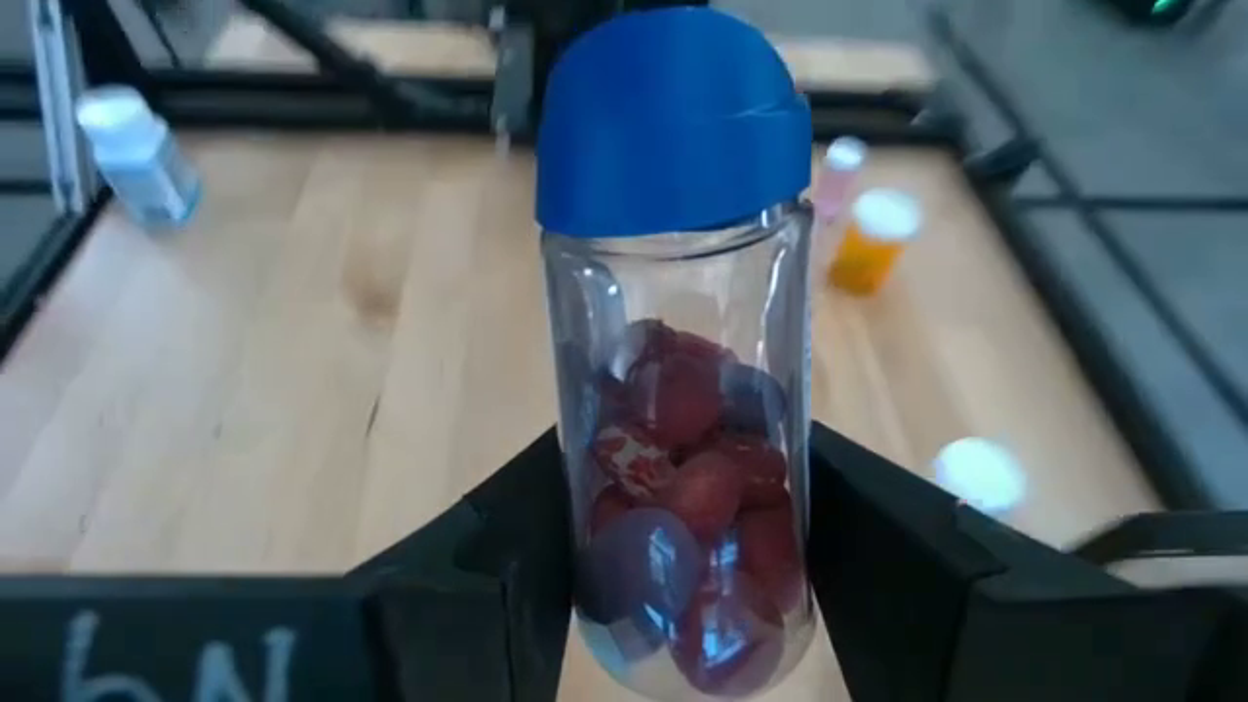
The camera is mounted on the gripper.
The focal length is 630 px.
If the camera may only move in a straight line, which of the white cap near column 981, row 476 or the orange bottle near column 886, row 213 is the shorter trip to bump?
a) the white cap b) the orange bottle
a
To stretch a string straight from the camera to one object, which needs the shorter string, the orange bottle near column 886, row 213 or the white cap near column 981, row 476?
a) the orange bottle b) the white cap
b
If rows were numbered upward starting from the bottom edge, which of the white cap near column 981, row 476 or the orange bottle near column 886, row 213 would be in a higher-numbered row?
a) the orange bottle b) the white cap
a
